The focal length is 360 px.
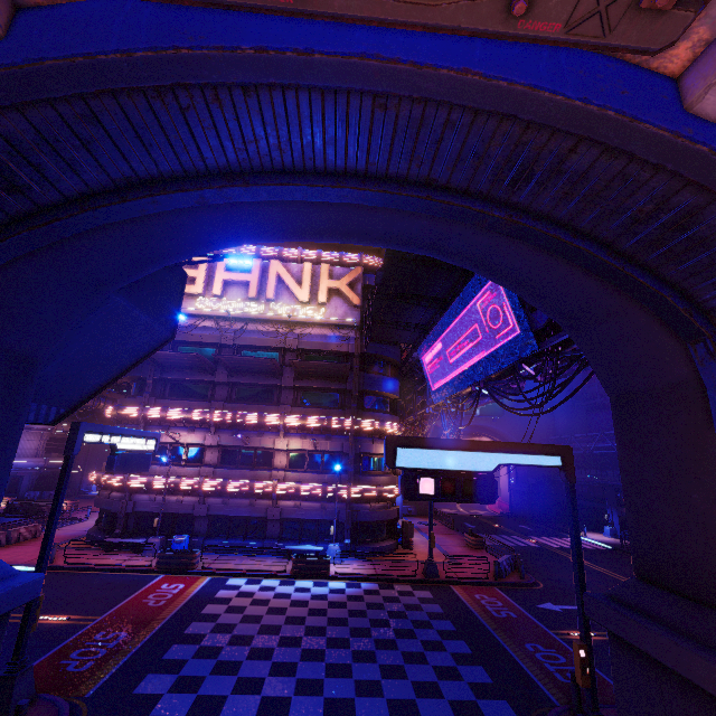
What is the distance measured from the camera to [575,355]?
13.9 m

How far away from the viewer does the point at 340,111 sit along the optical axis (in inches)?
204

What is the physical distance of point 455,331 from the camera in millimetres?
19641

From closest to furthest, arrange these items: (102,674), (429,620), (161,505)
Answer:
(102,674), (429,620), (161,505)

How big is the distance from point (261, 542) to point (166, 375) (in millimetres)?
14044

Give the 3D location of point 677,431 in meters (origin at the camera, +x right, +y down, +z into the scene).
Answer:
(6.13, 1.41, 6.87)

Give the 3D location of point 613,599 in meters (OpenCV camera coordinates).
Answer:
(5.42, 5.11, 7.59)

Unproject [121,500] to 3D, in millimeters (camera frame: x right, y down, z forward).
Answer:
(-16131, 9724, 24406)

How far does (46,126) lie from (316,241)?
5405 millimetres

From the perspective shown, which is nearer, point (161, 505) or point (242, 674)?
point (242, 674)

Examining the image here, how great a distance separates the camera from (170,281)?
13016 millimetres

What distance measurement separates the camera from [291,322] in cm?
2828

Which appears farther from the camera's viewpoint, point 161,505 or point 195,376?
point 195,376

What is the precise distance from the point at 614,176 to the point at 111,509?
102 ft

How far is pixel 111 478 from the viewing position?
24328 millimetres

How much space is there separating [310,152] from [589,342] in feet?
24.6

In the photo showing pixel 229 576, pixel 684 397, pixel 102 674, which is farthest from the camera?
pixel 229 576

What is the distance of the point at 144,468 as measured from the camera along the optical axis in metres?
14.9

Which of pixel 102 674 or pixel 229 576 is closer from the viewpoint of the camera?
pixel 102 674

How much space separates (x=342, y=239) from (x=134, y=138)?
15.9 feet

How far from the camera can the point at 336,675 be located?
11.6 meters

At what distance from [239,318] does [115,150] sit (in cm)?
2322

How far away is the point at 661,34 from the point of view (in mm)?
3480
